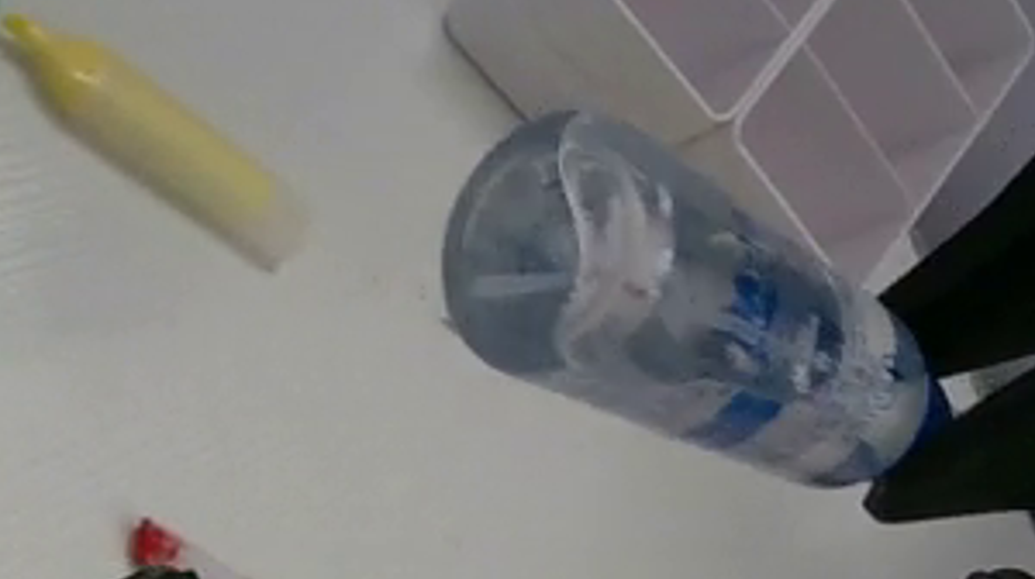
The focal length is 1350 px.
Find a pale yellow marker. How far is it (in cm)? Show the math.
Position in the image: (94, 91)
Edges: (5, 23), (295, 246)
Apparent size = √((295 - 5)² + (246 - 23)²) = 366 px
Actual size ≈ 10.2 cm
Depth = focal length × actual size / apparent size = 1350 × 10.2 / 366 = 37.6 cm
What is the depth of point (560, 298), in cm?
13.8
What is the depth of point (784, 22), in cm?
52.2
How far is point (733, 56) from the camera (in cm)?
52.2
